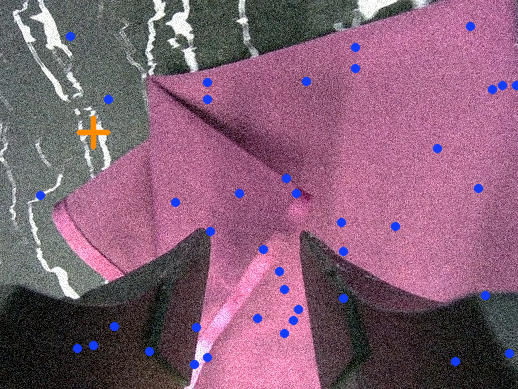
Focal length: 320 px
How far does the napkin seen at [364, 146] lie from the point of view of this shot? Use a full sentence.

The napkin seen at [364, 146] has a depth from the camera of 15.5 cm.

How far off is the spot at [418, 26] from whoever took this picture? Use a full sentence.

The spot at [418, 26] is at a depth of 13.3 cm.

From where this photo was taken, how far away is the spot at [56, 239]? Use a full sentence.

In this image, the depth of the spot at [56, 239] is roughly 19.9 cm.

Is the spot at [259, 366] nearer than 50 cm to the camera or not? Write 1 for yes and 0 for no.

1

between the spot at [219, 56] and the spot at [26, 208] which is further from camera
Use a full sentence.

In terms of distance to the camera, between the spot at [219, 56] and the spot at [26, 208] the larger belongs to the spot at [26, 208].

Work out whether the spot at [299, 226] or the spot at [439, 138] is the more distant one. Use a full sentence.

Of the spot at [299, 226] and the spot at [439, 138], the more remote from the camera is the spot at [299, 226].

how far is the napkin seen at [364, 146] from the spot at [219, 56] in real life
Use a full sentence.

The segment joining the spot at [219, 56] and the napkin seen at [364, 146] has a length of 8.2 cm.

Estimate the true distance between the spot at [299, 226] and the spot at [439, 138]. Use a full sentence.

The distance separating the spot at [299, 226] and the spot at [439, 138] is roughly 8.2 cm.

